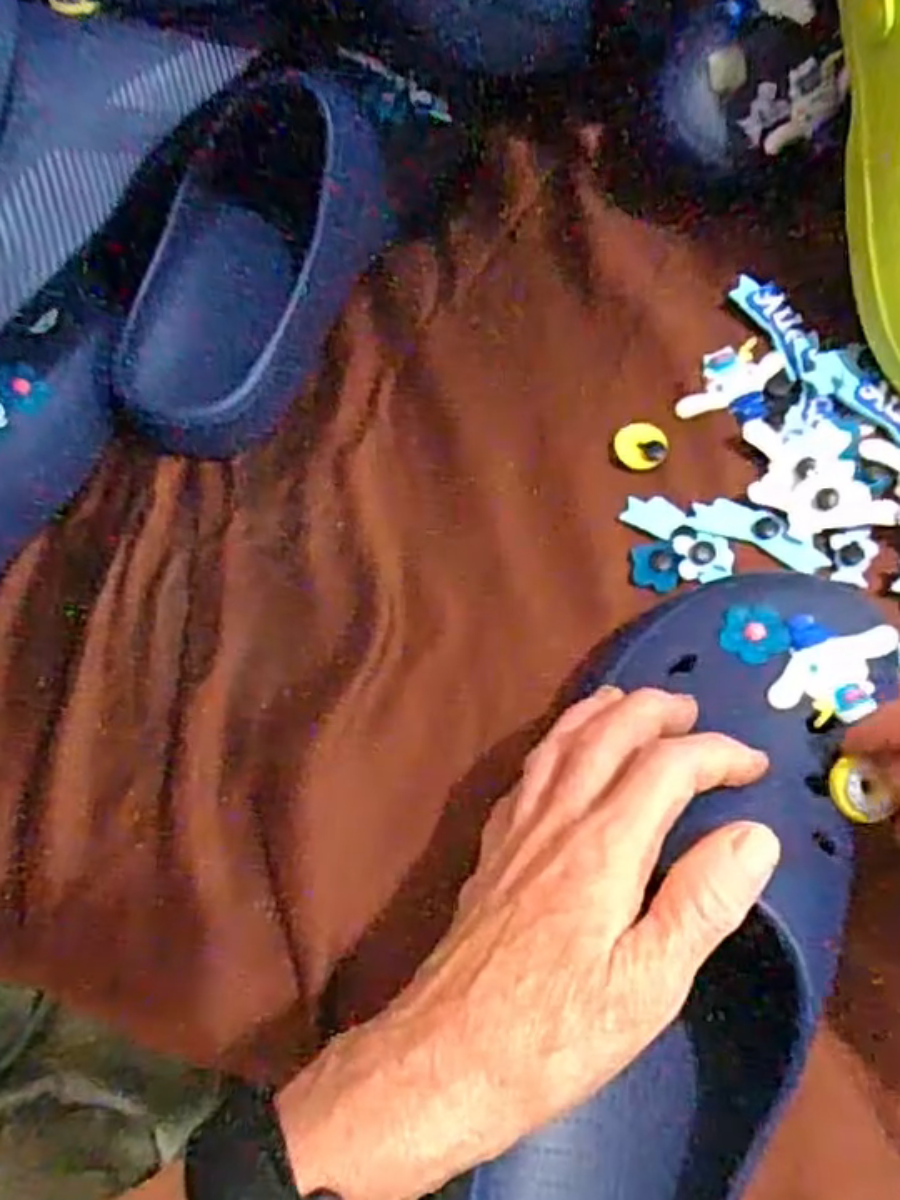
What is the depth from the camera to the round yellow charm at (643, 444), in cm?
45.5
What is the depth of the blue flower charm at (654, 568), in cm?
43.1
